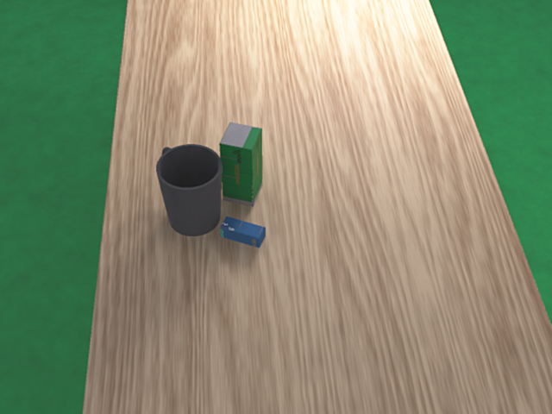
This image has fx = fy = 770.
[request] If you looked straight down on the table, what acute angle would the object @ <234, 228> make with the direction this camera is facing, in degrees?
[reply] About 70 deg.
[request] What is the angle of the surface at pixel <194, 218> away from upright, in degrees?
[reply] About 4 deg.
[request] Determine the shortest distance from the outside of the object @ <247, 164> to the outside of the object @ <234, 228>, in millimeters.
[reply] About 43 millimeters.
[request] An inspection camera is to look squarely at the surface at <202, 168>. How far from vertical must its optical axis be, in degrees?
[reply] About 86 deg.
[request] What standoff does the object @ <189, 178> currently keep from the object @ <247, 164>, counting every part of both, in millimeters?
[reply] About 7 millimeters.
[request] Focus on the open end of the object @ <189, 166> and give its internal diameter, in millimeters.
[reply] About 79 millimeters.
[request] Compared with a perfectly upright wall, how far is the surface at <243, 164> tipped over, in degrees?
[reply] About 0 deg.
